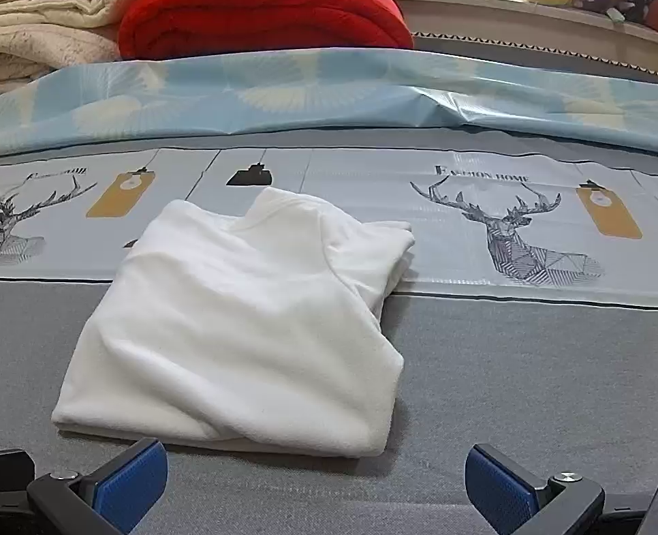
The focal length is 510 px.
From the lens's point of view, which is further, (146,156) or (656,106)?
(656,106)

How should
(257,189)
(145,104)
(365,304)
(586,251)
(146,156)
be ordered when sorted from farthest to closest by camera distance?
(145,104)
(146,156)
(257,189)
(586,251)
(365,304)

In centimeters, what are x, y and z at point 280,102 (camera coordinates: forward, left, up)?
(80.8, 7.8, 27.2)

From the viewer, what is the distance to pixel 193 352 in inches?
13.33

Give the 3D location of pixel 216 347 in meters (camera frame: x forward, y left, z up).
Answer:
(0.340, 0.077, -0.053)

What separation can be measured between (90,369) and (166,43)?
2.572 ft

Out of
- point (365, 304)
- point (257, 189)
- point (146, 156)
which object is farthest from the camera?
point (146, 156)

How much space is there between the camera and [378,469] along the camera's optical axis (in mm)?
301

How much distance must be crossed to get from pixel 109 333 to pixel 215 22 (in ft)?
2.418

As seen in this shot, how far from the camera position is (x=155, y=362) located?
0.328m

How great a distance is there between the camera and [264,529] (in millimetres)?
267

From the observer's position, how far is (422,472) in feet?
0.977

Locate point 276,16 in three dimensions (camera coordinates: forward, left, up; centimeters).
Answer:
(85.8, 9.3, 46.5)

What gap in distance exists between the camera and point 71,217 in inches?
23.18

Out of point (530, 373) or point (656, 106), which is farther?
point (656, 106)

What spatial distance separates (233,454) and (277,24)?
2.623 feet

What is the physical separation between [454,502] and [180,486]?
0.562 feet

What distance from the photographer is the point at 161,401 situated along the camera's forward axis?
0.318m

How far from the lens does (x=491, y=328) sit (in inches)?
15.95

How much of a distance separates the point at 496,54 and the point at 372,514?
1.209 m

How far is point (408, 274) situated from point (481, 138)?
1.223 feet

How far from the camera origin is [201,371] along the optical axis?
12.87 inches

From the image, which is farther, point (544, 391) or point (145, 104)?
point (145, 104)
